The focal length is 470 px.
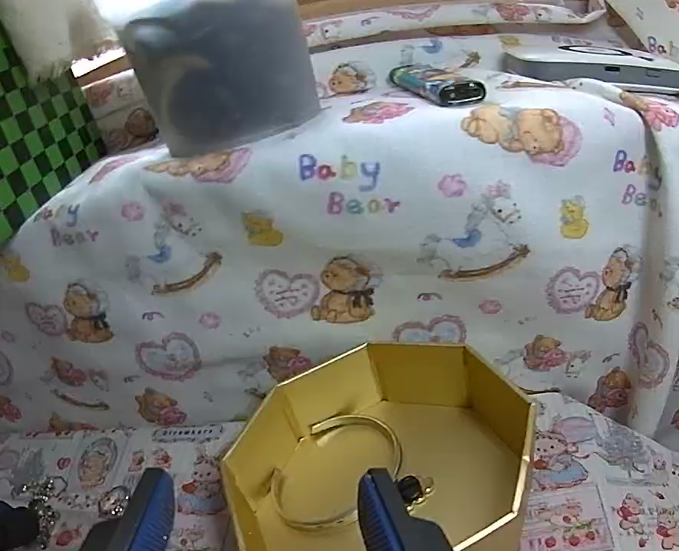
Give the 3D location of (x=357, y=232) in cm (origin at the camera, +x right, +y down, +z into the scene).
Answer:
(0.7, -1.7, 18.5)

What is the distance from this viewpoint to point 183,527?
0.607 ft

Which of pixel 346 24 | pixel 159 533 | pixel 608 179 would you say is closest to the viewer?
pixel 159 533

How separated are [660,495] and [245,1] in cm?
28.3

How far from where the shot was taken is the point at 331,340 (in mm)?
218

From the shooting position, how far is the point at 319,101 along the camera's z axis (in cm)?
22.6

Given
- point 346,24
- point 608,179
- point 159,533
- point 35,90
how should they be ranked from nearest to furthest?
1. point 159,533
2. point 608,179
3. point 35,90
4. point 346,24

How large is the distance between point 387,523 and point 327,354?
13.5 cm

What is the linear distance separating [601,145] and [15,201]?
258mm

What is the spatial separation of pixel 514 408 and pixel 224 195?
5.54 inches

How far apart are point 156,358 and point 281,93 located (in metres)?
0.14

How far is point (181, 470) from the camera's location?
0.22 m

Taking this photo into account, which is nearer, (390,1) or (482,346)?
(482,346)

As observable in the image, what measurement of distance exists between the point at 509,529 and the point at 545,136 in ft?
0.45

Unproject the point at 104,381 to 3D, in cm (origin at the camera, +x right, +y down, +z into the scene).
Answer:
(-13.1, 5.7, 23.4)

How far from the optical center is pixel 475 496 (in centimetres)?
17.1

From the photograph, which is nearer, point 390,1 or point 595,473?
point 595,473

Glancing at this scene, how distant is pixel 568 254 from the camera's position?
0.18 meters

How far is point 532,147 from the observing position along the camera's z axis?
165 mm

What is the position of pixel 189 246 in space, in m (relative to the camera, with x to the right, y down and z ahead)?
(-0.064, -0.014, 0.196)

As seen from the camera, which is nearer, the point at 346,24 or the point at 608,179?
the point at 608,179

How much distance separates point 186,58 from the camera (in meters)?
0.17

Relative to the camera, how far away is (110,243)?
19.2 cm
